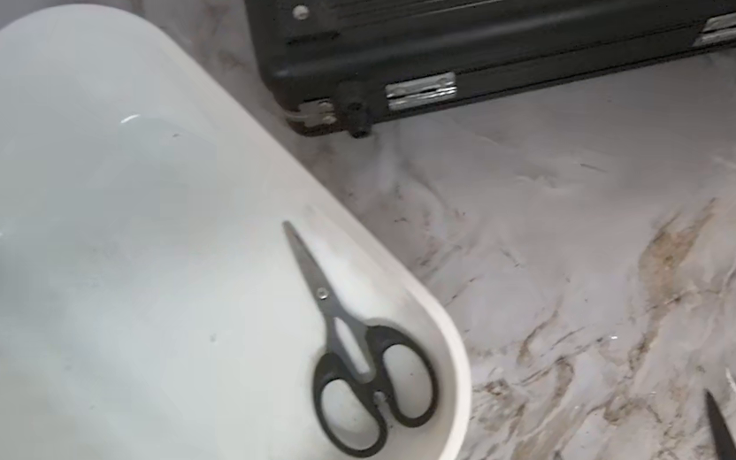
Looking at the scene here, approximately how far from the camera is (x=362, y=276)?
30.8 cm

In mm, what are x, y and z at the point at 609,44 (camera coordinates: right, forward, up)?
(114, 272, 82)

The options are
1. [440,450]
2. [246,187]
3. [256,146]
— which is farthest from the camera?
[246,187]

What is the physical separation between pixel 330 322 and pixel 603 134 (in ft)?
0.56

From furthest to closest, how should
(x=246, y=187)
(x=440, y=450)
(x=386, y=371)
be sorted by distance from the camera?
(x=246, y=187) → (x=386, y=371) → (x=440, y=450)

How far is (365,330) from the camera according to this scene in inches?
11.89

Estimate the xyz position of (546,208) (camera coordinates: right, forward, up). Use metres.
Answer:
(0.094, 0.304, 0.011)

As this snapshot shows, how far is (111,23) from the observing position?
287 millimetres

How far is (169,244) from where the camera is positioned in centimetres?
33.0

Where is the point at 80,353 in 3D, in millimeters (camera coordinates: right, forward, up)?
(-131, 324, -58)

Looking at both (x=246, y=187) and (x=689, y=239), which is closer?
(x=689, y=239)

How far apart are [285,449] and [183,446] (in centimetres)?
4.7

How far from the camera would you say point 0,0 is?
373 millimetres

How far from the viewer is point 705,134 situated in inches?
11.75

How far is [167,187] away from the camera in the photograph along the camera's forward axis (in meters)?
0.34

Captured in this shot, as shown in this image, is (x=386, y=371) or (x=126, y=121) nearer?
(x=386, y=371)

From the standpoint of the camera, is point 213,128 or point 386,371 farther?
point 213,128

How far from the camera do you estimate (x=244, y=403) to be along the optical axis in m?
0.31

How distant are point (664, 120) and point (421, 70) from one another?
0.14 metres

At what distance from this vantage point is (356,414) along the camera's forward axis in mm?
296

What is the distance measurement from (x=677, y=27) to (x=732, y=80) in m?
0.06

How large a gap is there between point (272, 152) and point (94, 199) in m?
0.12

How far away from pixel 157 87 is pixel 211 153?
0.116ft
